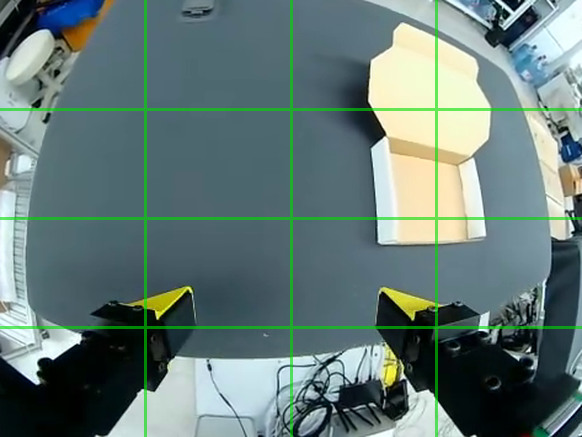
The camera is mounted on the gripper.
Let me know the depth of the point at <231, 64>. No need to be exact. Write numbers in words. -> thirty-four centimetres
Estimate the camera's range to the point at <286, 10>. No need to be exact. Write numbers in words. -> thirty-eight centimetres
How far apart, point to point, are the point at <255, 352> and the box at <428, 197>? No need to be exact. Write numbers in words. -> thirty-four centimetres
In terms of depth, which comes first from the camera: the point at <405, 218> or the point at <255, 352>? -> the point at <255, 352>
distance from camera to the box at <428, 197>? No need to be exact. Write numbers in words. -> thirty-seven centimetres
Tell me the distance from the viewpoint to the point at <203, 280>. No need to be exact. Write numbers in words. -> twenty-nine centimetres
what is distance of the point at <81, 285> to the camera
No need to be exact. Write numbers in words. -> twenty-five centimetres
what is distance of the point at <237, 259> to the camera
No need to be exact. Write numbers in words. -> thirty centimetres
